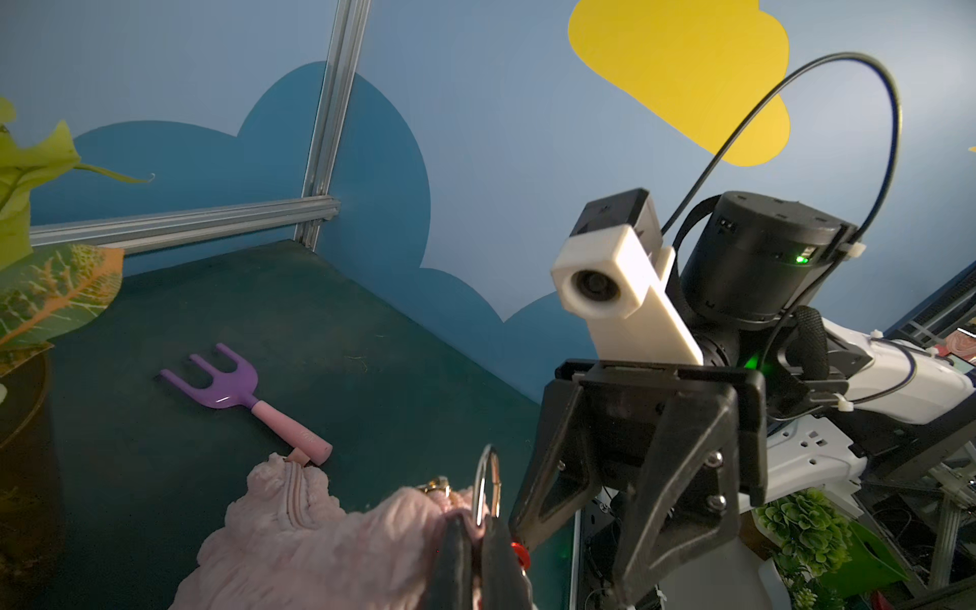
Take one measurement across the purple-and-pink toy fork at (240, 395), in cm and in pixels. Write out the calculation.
True size ≈ 19.8 cm
Edge pixels: (189, 358), (328, 457)
Size in pixels = sqrt((328 - 189)^2 + (457 - 358)^2) = 171 px
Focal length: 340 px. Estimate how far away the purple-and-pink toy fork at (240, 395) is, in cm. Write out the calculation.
Depth = focal length * true size / size in pixels = 340 * 19.8 / 171 = 39.4 cm
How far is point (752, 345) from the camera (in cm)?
21.6
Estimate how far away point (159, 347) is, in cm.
40.5
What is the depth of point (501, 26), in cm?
52.3
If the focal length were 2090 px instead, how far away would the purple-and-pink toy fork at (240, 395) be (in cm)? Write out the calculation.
Depth = focal length * true size / size in pixels = 2090 * 19.8 / 171 = 242.0 cm
